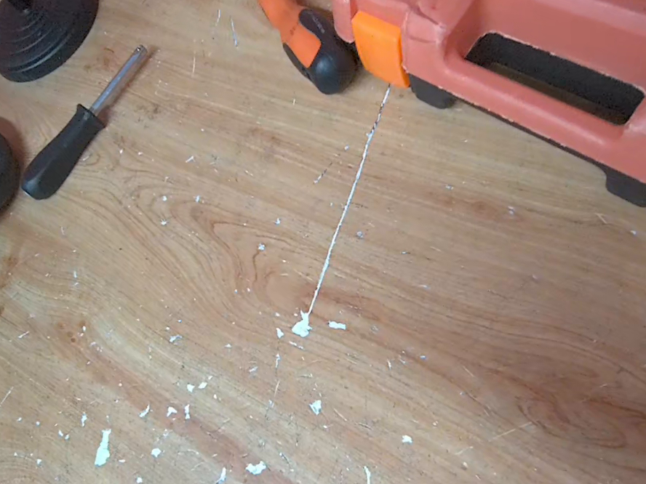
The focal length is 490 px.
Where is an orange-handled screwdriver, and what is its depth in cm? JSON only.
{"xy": [321, 56], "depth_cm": 29.9}
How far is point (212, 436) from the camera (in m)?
0.279
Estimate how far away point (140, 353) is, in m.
0.312
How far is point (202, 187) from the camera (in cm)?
33.9
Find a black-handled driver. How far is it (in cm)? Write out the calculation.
Position in the image: (60, 156)
Opposite edges: (29, 195), (142, 45)
Apparent size = sqrt((142 - 29)^2 + (195 - 45)^2) = 188 px
Actual size ≈ 14.1 cm
Depth = focal length * actual size / apparent size = 490 * 14.1 / 188 = 36.8 cm
